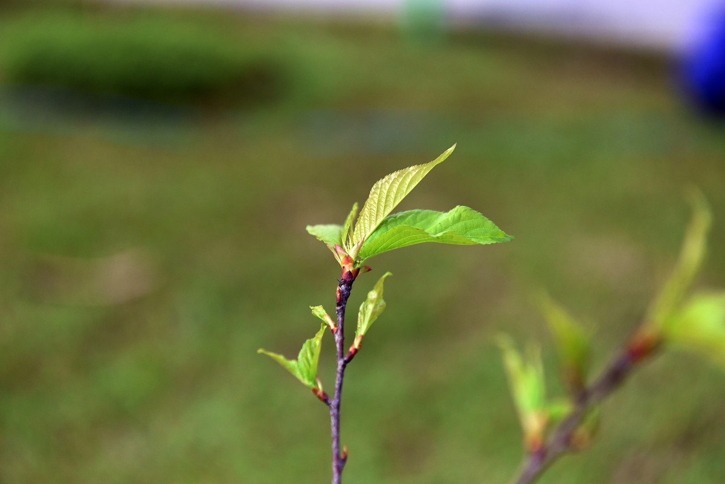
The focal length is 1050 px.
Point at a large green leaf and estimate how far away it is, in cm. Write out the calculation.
Position in the image: (431, 231)
Endpoints: (362, 244), (510, 236)
Apparent size = √((510 - 362)² + (244 - 236)²) = 148 px
Physical size ≈ 4.5 cm
Distance from the camera = focal length × physical size / apparent size = 1050 × 4.5 / 148 = 31.9 cm
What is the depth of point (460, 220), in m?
0.320
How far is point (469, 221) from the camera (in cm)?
31.9
